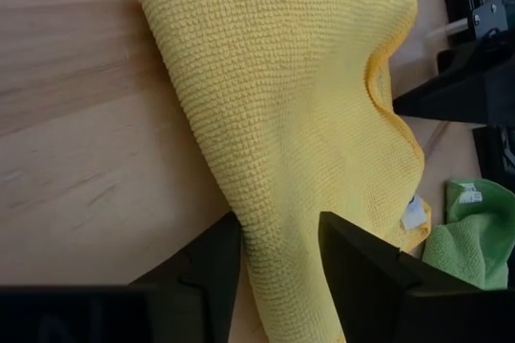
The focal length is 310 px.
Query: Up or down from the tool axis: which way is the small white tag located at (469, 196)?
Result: down
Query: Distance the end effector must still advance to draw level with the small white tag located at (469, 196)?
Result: around 0.168 m
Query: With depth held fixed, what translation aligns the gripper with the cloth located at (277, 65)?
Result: 0.003 m to the left; 0.055 m up
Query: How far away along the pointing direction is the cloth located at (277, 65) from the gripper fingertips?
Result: around 0.010 m
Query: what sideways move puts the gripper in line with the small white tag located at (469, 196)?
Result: 0.192 m to the right
